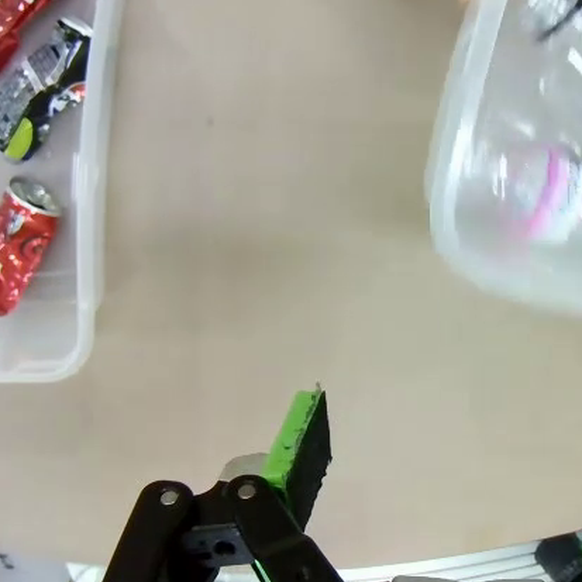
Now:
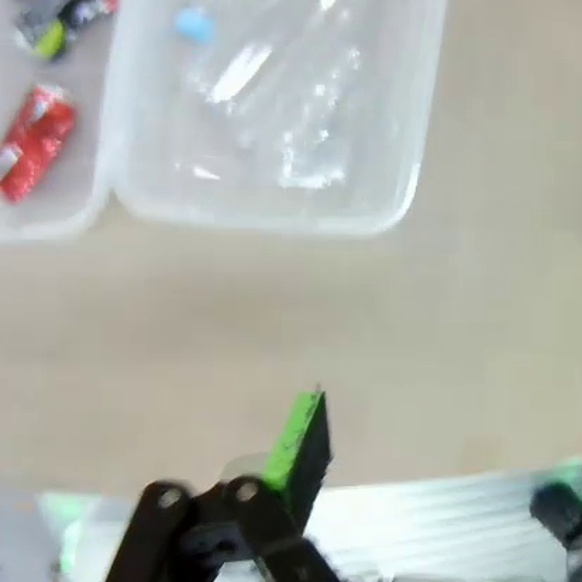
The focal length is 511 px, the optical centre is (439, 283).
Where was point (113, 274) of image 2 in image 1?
[113, 375]
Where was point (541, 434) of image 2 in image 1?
[547, 510]
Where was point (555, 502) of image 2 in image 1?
[560, 552]
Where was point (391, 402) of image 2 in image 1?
[396, 490]
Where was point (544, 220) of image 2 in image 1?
[562, 310]
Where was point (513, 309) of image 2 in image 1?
[524, 400]
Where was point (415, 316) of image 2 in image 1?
[422, 412]
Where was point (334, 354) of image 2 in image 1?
[340, 450]
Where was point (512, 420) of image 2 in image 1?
[518, 500]
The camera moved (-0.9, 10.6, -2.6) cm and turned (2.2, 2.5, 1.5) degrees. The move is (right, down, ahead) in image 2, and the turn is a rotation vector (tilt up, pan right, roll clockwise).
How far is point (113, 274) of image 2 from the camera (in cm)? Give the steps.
Match in image 1: (113, 375)
Lens distortion: too large to triangulate
Depth ≈ 37.2 cm
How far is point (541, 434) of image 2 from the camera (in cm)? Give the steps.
Match in image 1: (547, 510)
Lens distortion: too large to triangulate
Depth ≈ 56.1 cm
